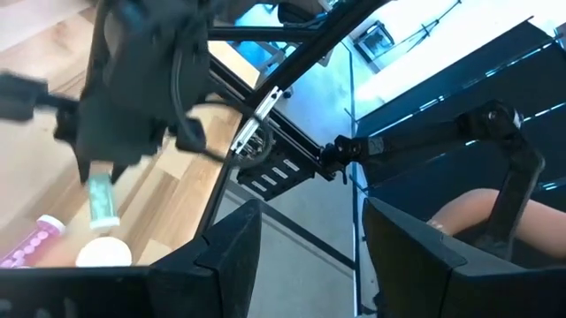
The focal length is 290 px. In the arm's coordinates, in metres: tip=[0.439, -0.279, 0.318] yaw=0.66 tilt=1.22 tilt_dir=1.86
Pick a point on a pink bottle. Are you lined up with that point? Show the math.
Pink bottle: at (24, 255)
Going straight down, the gripper lands: below the picture
Offset right in the picture: about -0.065 m
Offset up in the picture: about 0.053 m
Picture right, in the arm's axes = (cos(yaw), sin(yaw)) = (cos(0.66), sin(0.66)) = (0.790, 0.613)
Picture up, in the arm's axes = (-sin(yaw), cos(yaw)) = (-0.613, 0.790)
Move = offset right * picture right + offset up * picture up = -0.065 * (0.790, 0.613) + 0.053 * (-0.613, 0.790) = (-0.084, 0.002) m
Target = tip + move = (0.439, -0.279) + (-0.084, 0.002) = (0.355, -0.277) m
Length of the move = sqrt((-0.084)^2 + 0.002^2) = 0.084 m
Lined up (within 0.02 m)? 0.084 >= 0.02, so no
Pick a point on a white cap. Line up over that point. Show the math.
White cap: at (104, 252)
Going straight down, the gripper lands: below the picture
Offset right in the picture: about -0.013 m
Offset up in the picture: about 0.054 m
Picture right, in the arm's axes = (cos(yaw), sin(yaw)) = (cos(0.66), sin(0.66)) = (0.790, 0.613)
Picture up, in the arm's axes = (-sin(yaw), cos(yaw)) = (-0.613, 0.790)
Move = offset right * picture right + offset up * picture up = -0.013 * (0.790, 0.613) + 0.054 * (-0.613, 0.790) = (-0.043, 0.035) m
Target = tip + move = (0.439, -0.279) + (-0.043, 0.035) = (0.396, -0.244) m
Length of the move = sqrt((-0.043)^2 + 0.035^2) = 0.055 m
Lined up before the move (within 0.02 m)? 0.055 >= 0.02, so no
